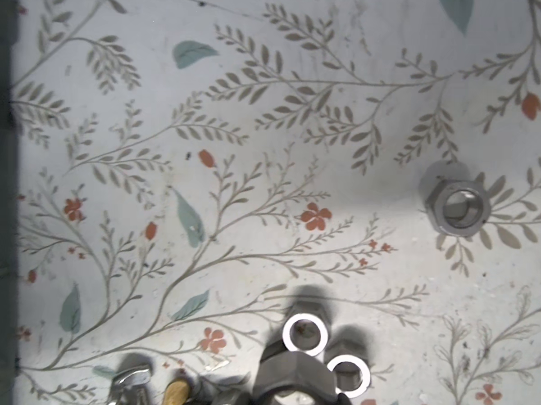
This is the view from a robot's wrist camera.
which way must the flanged nut at (458, 203) travel sideways to end up centred in the photo? left
in the frame, does the flanged nut at (458, 203) sit left or right of the silver nut at (305, 326)? right
Hey, can you tell me if the flanged nut at (458, 203) is narrower than 0.016 meters? True or false? false
Answer down or up: on screen, which way is the flanged nut at (458, 203) from the silver nut at (305, 326)? up
